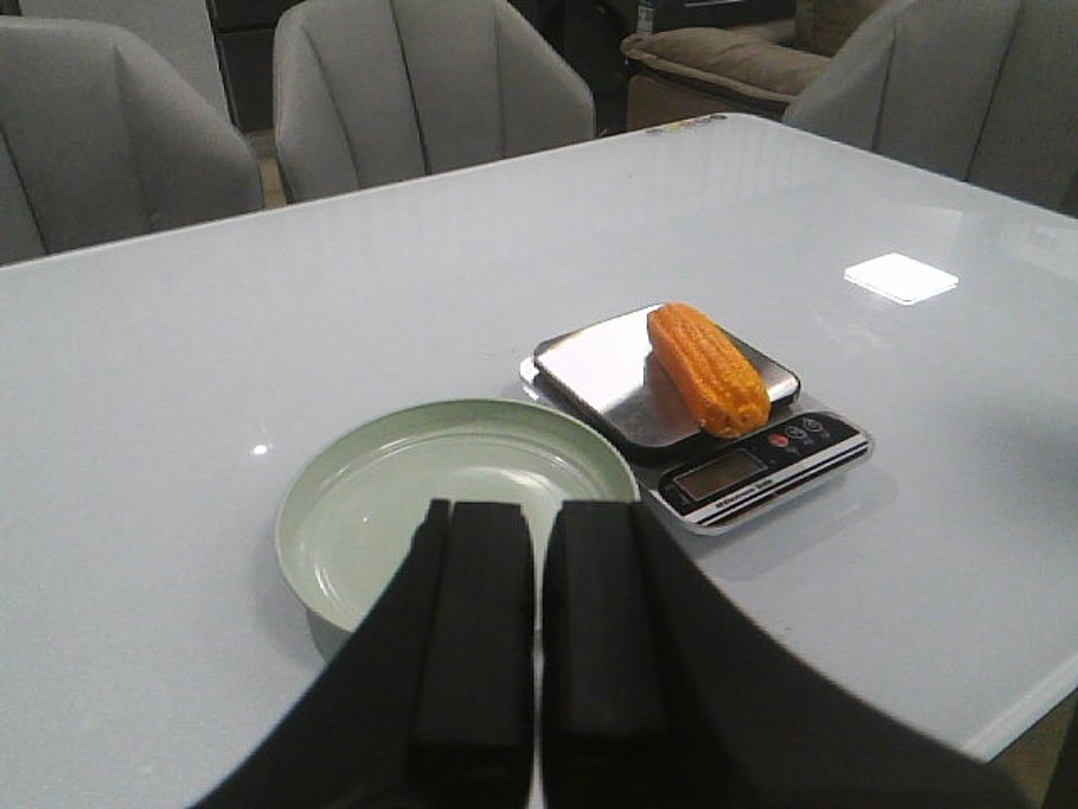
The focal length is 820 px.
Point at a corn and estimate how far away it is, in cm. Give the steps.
Location: (720, 386)
Opposite edges: (677, 387), (738, 349)
Span in the image = √((738 - 677)² + (387 - 349)²) = 72 px
True span ≈ 4.3 cm
Depth = focal length · true span / span in the image = 820 · 4.3 / 72 = 49.0 cm
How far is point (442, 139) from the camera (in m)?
1.270
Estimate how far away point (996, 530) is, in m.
0.472
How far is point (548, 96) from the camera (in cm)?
123.6
